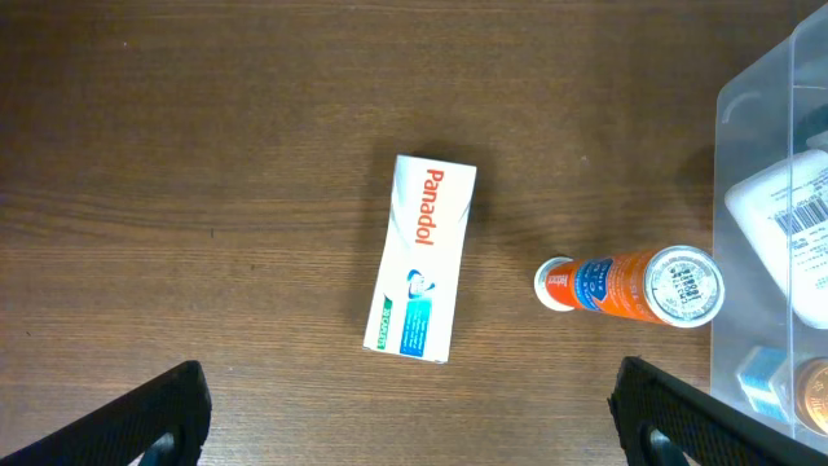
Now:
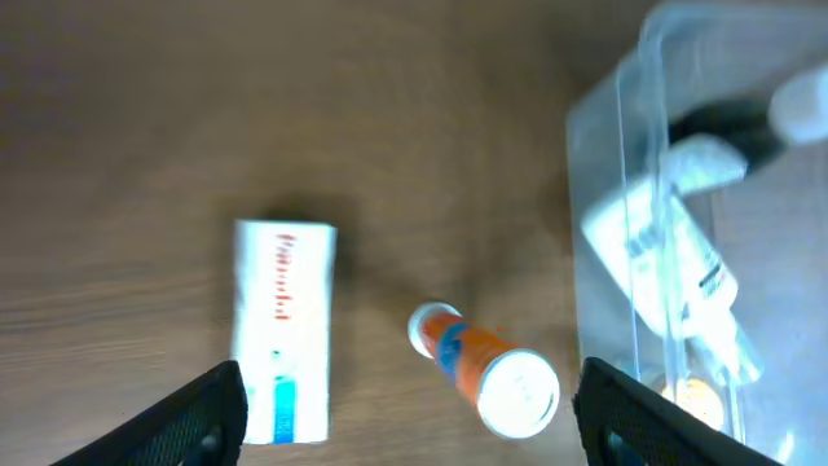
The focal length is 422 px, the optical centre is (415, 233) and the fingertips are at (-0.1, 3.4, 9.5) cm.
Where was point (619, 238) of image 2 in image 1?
[775, 213]
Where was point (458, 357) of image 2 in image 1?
[608, 272]
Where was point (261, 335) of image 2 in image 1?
[404, 255]
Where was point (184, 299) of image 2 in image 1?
[335, 221]
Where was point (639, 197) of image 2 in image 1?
[807, 169]
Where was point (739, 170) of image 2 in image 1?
out of view
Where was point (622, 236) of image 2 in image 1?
[781, 210]
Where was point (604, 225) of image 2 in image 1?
[756, 201]
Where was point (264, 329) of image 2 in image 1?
[407, 250]
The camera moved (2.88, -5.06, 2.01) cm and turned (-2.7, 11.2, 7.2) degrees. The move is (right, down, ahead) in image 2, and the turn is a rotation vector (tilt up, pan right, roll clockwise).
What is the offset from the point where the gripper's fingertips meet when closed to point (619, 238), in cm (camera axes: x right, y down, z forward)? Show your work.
In image 1: (775, 213)
Lens distortion: small
Corrected for the turn = (775, 213) rotated by (2.7, -11.2, -7.2) degrees = (647, 162)
Parallax in y = 162 − 238 = -76 px
Pixels from centre = 162 − 233 = -71 px
Depth = (focal length × move down − pixels from centre × move ahead) / parallax = (422 × (-5.06) − (-71) × 2.01) / (-76) = (-2135.32 − (-142.71)) / (-76) = -1992.61 / (-76) = 26.2 cm
Right of the camera = (x − centre x) × depth / focal length = (619 − 415) × 26.2 / 422 = 12.7 cm
Down from the camera = (y − centre y) × depth / focal length = (238 − 233) × 26.2 / 422 = 0.3 cm
Offset = (right, down, depth) − fingertips = (12.7, 0.3, 26.2) − (-0.1, 3.4, 9.5) = (12.8, -3.1, 16.7) cm
If I closed now, would that point be between the fingertips? no
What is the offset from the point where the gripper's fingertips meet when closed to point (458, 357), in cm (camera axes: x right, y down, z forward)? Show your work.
In image 1: (608, 272)
Lens distortion: small
Corrected for the turn = (608, 272) rotated by (2.7, -11.2, -7.2) degrees = (517, 232)
Parallax in y = 232 − 357 = -125 px
Pixels from centre = 232 − 233 = -1 px
Depth = (focal length × move down − pixels from centre × move ahead) / parallax = (422 × (-5.06) − (-1) × 2.01) / (-125) = (-2135.32 − (-2.01)) / (-125) = -2133.31 / (-125) = 17.1 cm
Right of the camera = (x − centre x) × depth / focal length = (458 − 415) × 17.1 / 422 = 1.7 cm
Down from the camera = (y − centre y) × depth / focal length = (357 − 233) × 17.1 / 422 = 5.0 cm
Offset = (right, down, depth) − fingertips = (1.7, 5.0, 17.1) − (-0.1, 3.4, 9.5) = (1.8, 1.6, 7.6) cm
If I closed now, would that point be between the fingertips? no
